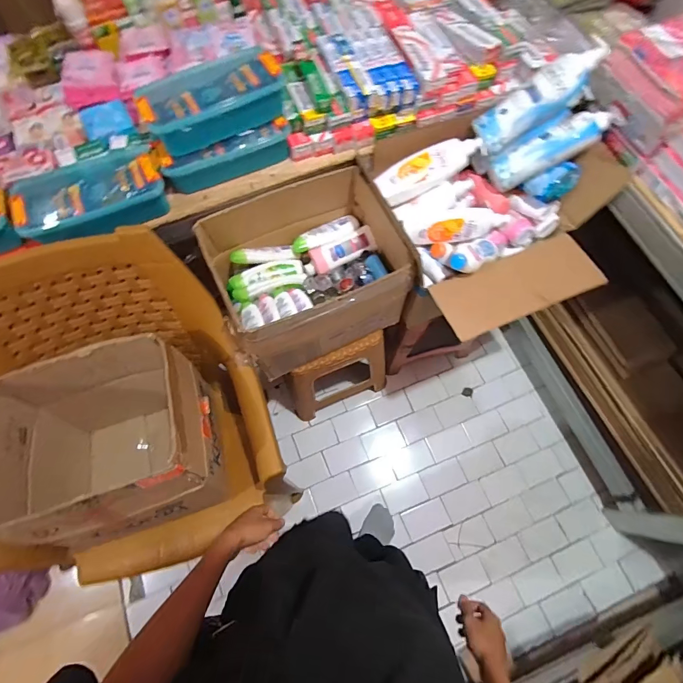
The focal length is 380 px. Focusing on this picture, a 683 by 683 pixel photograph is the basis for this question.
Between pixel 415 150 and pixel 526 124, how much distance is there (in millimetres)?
227

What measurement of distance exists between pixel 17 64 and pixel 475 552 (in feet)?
5.800

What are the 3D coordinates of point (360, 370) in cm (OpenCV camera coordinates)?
(7.0, 10.4, 137.7)

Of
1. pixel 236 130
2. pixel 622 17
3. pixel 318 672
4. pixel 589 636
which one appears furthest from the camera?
pixel 589 636

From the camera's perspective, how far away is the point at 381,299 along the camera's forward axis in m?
0.825

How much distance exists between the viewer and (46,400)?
2.775 ft

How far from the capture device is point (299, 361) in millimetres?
925

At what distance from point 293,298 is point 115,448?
2.029ft

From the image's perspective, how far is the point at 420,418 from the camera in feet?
4.560

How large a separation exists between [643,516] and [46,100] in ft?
6.222

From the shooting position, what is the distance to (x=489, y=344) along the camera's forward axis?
1.447m

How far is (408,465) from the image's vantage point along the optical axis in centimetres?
134.5

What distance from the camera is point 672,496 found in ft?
3.347

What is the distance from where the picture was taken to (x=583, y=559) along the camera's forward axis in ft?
4.016

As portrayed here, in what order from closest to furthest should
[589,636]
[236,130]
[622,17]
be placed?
[236,130], [622,17], [589,636]

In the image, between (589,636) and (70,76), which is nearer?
(70,76)

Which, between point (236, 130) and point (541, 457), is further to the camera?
point (541, 457)

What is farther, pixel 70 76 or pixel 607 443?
pixel 607 443

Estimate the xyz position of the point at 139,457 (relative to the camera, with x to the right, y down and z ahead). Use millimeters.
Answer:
(-526, 301, 986)

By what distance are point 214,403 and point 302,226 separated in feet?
1.735

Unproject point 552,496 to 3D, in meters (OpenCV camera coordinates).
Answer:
(0.710, 0.521, 1.276)

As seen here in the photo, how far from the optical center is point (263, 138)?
75.1 cm

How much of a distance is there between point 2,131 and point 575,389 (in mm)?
1633
